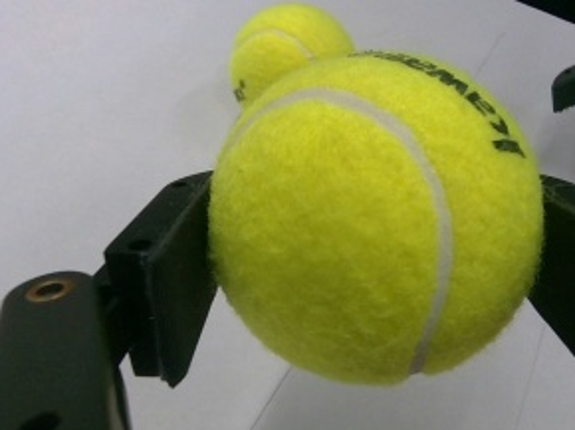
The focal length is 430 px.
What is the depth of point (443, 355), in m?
0.082
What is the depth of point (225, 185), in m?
0.085
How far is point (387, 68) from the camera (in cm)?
8.0
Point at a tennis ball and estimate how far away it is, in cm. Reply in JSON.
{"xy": [375, 211], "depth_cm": 7.2}
